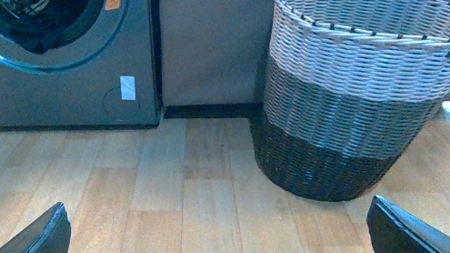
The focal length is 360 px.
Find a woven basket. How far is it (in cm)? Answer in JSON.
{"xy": [366, 61], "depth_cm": 67.6}
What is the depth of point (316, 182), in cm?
85.4
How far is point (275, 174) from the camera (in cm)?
91.7
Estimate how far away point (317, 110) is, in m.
0.760
